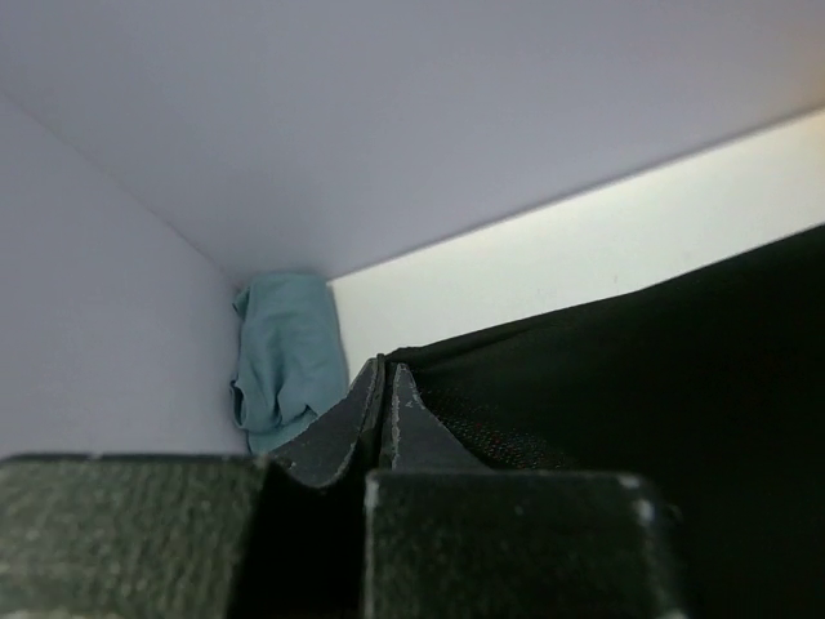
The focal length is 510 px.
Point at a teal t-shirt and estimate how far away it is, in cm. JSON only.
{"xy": [286, 360], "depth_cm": 68.5}
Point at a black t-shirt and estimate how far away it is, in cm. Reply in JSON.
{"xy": [646, 386], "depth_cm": 20.1}
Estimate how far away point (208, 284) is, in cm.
70.3
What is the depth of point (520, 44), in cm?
50.0
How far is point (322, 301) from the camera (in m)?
0.73
